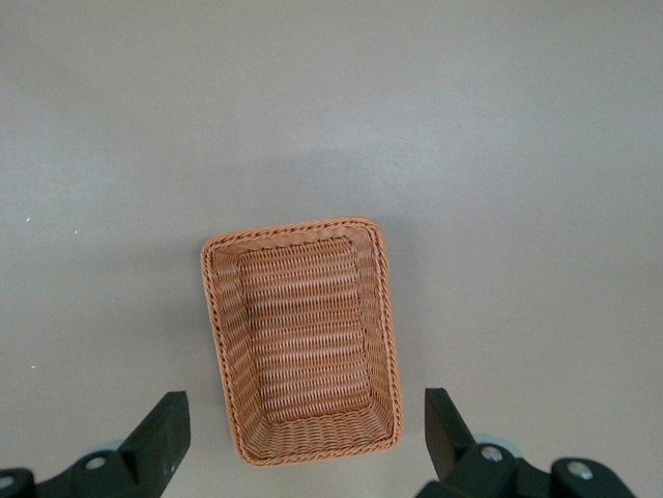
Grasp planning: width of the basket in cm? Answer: 23.7
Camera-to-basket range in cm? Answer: 58.9
